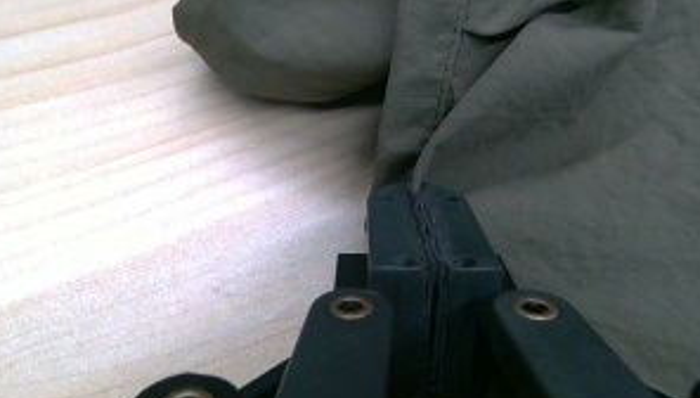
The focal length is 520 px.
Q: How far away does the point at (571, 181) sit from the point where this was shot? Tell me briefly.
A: About 13.0 cm.
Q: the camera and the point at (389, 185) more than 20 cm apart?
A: nope
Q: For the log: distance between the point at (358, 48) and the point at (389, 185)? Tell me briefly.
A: Straight line: 3.1 cm.
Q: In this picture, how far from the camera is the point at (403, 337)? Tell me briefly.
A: About 8.2 cm from the camera.
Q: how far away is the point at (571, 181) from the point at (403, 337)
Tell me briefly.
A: It comes to 7.3 cm.
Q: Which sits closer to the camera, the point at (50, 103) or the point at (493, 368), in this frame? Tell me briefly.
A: The nearer one is the point at (493, 368).
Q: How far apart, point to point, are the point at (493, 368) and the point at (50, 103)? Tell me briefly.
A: Straight line: 13.1 cm.
